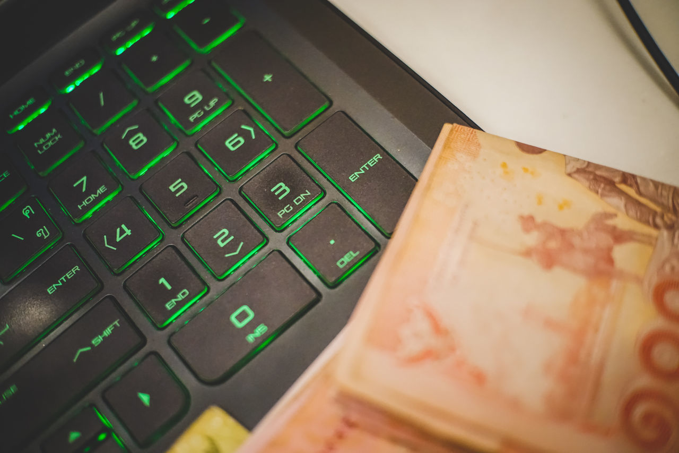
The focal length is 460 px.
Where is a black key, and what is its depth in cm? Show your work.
Position in the image: (243, 319)
Opposite edges: (187, 364), (298, 273)
Apparent span = sqrt((298 - 187)^2 + (364 - 273)^2) = 144 px
True span: about 3.1 cm
Depth = focal length * true span / apparent span = 460 * 3.1 / 144 = 9.9 cm
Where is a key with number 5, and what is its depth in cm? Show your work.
Position in the image: (180, 189)
Opposite edges: (151, 202), (209, 176)
Apparent span = sqrt((209 - 151)^2 + (202 - 176)^2) = 64 px
True span: about 1.5 cm
Depth = focal length * true span / apparent span = 460 * 1.5 / 64 = 10.8 cm
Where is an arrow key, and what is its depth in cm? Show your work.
Position in the image: (148, 400)
Opposite edges: (138, 443), (157, 356)
Apparent span = sqrt((157 - 138)^2 + (443 - 356)^2) = 89 px
True span: about 1.9 cm
Depth = focal length * true span / apparent span = 460 * 1.9 / 89 = 9.8 cm
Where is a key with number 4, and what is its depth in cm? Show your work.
Position in the image: (123, 234)
Opposite edges: (97, 251), (148, 218)
Apparent span = sqrt((148 - 97)^2 + (251 - 218)^2) = 61 px
True span: about 1.4 cm
Depth = focal length * true span / apparent span = 460 * 1.4 / 61 = 10.6 cm
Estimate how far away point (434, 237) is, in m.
0.103
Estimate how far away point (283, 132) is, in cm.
11.3
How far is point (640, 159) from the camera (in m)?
0.112
